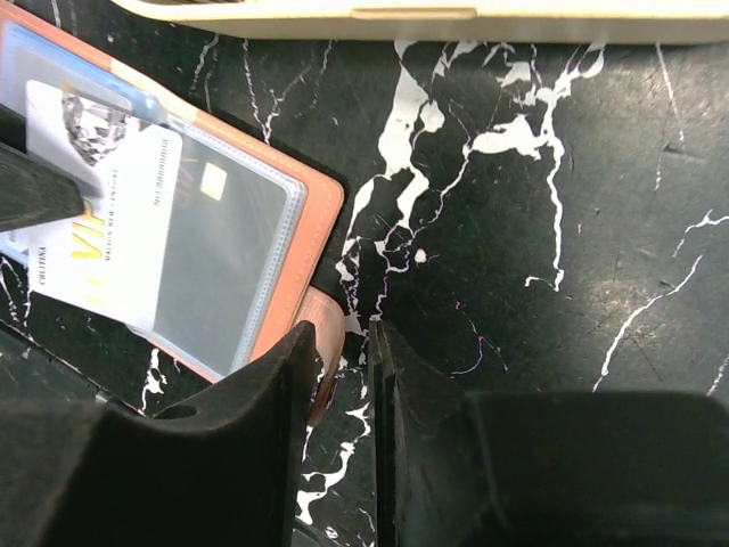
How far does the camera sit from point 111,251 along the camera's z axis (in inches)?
6.83

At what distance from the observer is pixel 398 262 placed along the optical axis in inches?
5.95

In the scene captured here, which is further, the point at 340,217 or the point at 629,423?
the point at 340,217

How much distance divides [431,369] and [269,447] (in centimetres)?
4.1

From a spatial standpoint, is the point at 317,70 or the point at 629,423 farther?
the point at 317,70

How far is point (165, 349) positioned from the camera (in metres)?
0.192

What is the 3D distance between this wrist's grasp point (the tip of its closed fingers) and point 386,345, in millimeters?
38

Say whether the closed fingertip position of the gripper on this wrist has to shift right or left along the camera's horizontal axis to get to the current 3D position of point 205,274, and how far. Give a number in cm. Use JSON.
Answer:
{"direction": "left", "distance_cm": 5.2}

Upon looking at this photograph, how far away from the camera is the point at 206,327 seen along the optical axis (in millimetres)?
179

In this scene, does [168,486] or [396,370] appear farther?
[396,370]

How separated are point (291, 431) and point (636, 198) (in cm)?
10.8

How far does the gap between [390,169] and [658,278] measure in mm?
85

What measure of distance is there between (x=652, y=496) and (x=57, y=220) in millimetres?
198

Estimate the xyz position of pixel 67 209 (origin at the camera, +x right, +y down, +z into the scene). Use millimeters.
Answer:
(-103, -24, 153)

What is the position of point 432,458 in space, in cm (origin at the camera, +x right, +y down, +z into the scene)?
(0.7, 2.0, 4.9)

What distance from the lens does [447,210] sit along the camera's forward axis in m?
0.140

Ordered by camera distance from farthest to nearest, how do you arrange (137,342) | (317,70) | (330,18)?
(137,342) → (317,70) → (330,18)

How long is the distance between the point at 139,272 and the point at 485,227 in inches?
5.24

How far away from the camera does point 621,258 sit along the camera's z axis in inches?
5.03

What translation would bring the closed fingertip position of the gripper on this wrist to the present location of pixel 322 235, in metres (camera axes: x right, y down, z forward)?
(-0.006, -0.031, 0.001)

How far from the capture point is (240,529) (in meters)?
0.064

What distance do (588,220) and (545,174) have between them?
0.059ft

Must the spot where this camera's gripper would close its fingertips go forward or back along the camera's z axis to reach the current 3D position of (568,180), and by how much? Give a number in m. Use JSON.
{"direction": "back", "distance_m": 0.024}

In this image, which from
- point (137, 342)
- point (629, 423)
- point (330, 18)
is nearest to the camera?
point (629, 423)

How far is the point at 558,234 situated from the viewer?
5.17 inches

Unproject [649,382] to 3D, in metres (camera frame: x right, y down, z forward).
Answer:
(0.088, 0.032, 0.136)

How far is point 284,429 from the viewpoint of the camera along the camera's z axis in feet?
0.277
